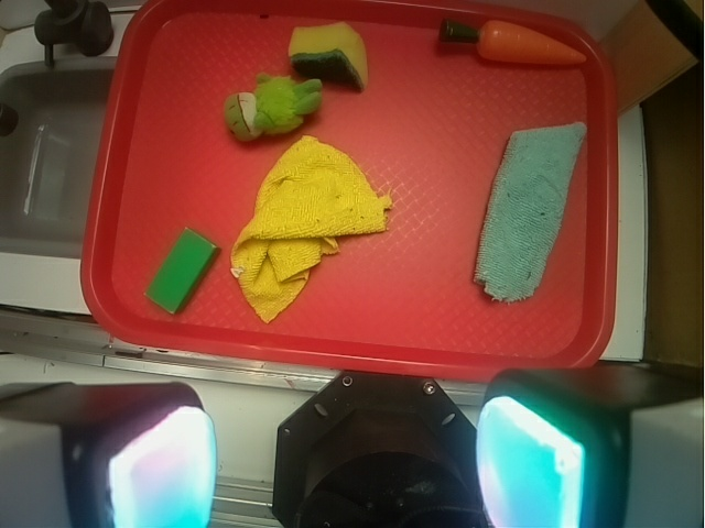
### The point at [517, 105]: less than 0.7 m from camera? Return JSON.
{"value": true}

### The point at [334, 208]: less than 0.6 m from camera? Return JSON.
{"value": true}

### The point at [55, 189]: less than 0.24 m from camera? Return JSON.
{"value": false}

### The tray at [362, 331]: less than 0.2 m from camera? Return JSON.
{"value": false}

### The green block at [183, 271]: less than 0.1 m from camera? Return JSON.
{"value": false}

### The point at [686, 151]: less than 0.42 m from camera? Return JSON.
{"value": true}

